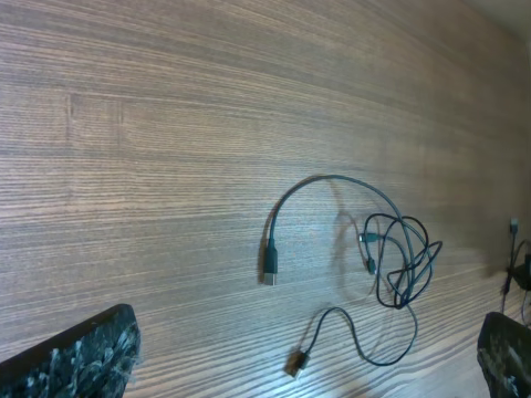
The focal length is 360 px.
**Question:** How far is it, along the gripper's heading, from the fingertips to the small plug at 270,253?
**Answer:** 24.8 centimetres ahead.

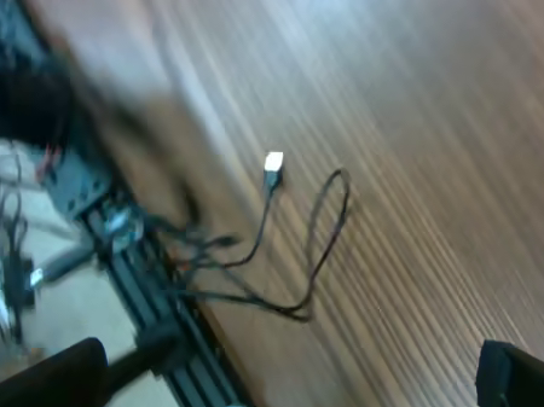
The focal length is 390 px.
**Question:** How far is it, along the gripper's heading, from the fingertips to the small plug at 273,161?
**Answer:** 26.4 centimetres ahead.

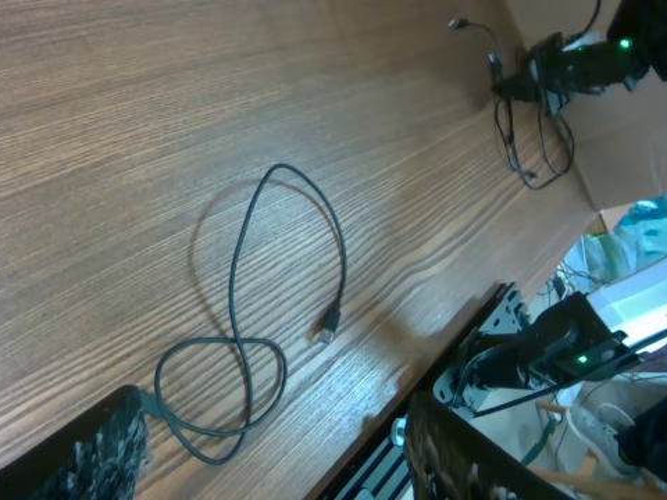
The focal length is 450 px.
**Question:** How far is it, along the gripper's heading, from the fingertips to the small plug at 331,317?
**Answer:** 31.1 centimetres ahead.

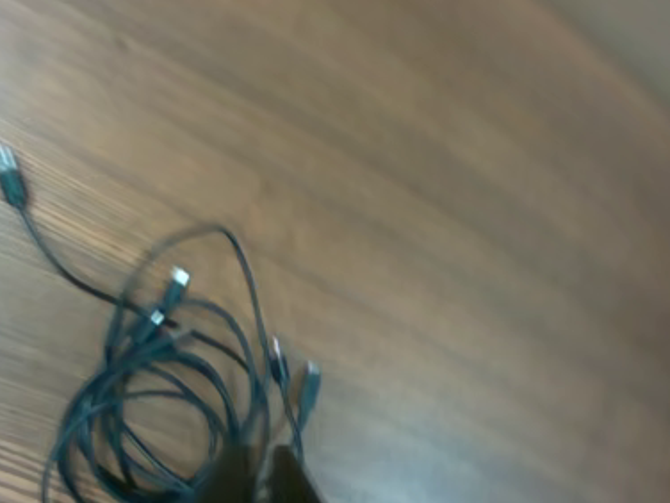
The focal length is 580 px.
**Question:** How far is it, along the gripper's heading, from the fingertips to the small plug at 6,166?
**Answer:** 26.1 centimetres ahead.

